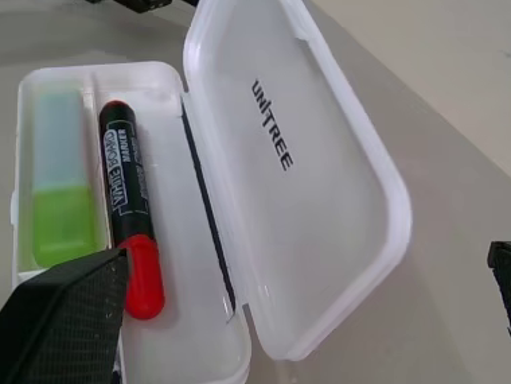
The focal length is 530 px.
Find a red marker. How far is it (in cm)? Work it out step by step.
Location: (125, 204)
Edges: (109, 214), (149, 207)
Size in pixels = sqrt((149 - 109)^2 + (214 - 207)^2) = 41 px
Real size ≈ 1.9 cm
Depth = focal length * real size / size in pixels = 530 * 1.9 / 41 = 24.6 cm
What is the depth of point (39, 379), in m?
0.06
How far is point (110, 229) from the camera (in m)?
0.25
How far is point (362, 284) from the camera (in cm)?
15.8
